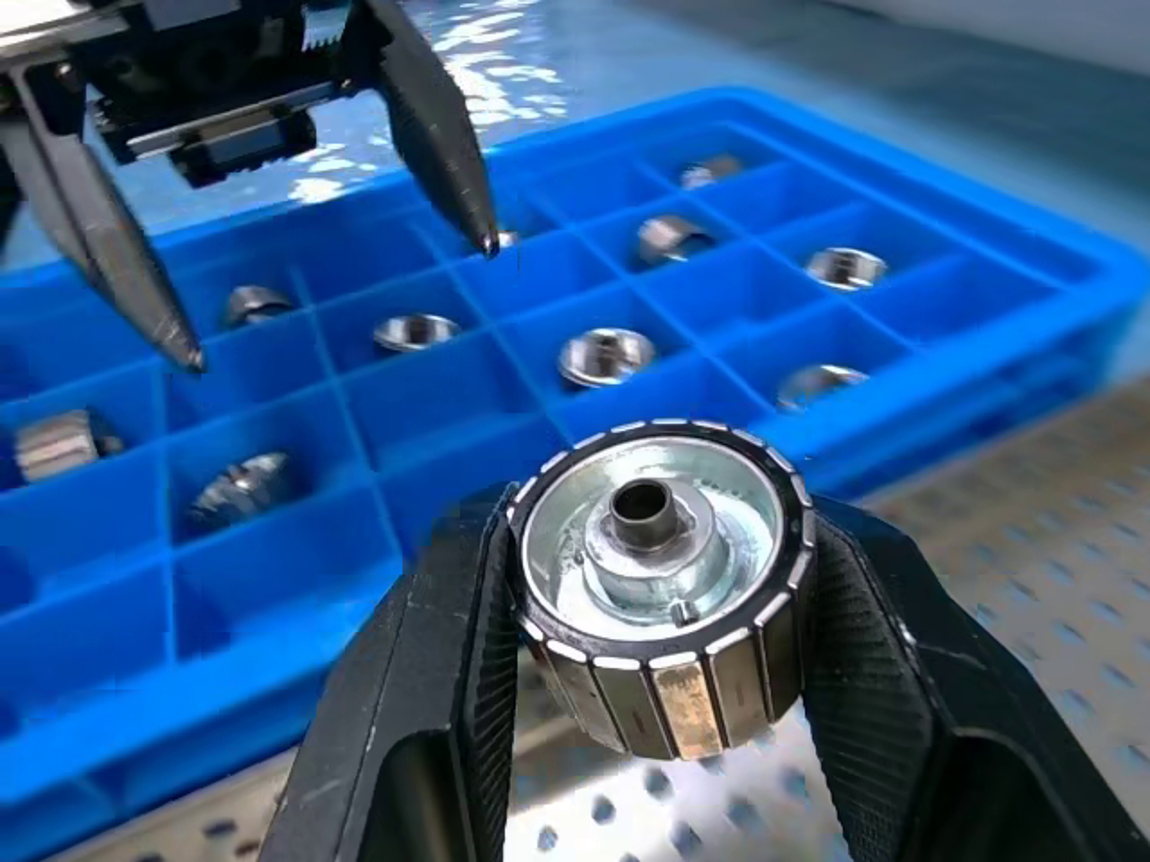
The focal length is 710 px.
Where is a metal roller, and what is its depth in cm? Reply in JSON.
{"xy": [665, 534], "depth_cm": 8.1}
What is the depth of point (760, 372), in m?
0.24
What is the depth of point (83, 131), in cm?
14.8
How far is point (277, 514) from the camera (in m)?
0.19
